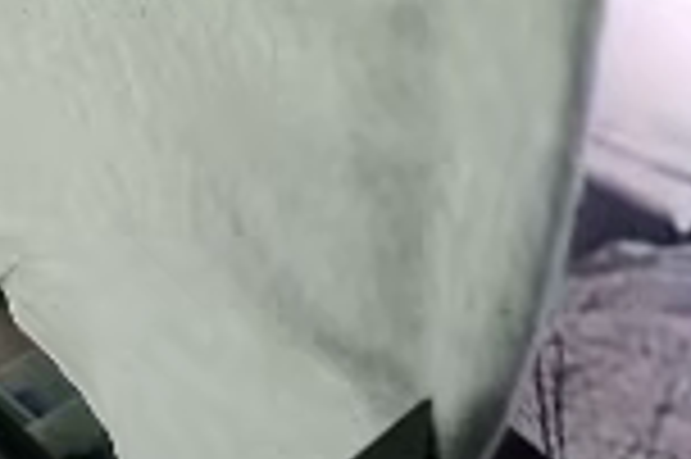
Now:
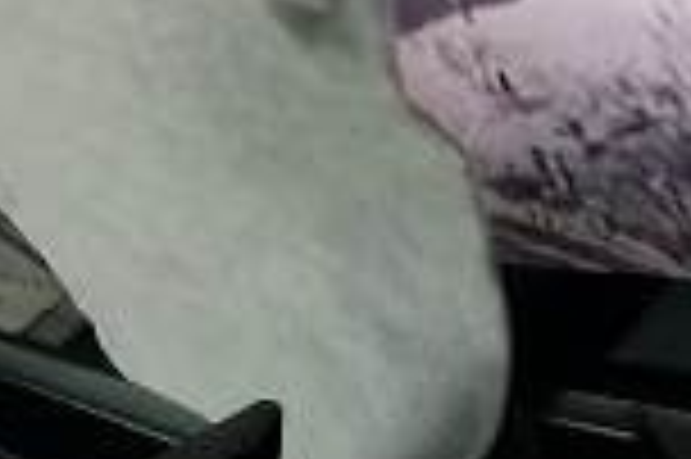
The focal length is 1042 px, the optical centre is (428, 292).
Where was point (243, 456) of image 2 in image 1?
on the gripper
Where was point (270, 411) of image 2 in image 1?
on the gripper
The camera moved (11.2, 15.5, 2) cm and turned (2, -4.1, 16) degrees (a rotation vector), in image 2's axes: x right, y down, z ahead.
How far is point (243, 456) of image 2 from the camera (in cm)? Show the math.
Same point in image 1: it moves with the camera, so can't triangulate
Depth ≈ 14.5 cm
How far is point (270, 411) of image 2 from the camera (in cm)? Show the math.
Same point in image 1: it moves with the camera, so can't triangulate
Depth ≈ 16.1 cm
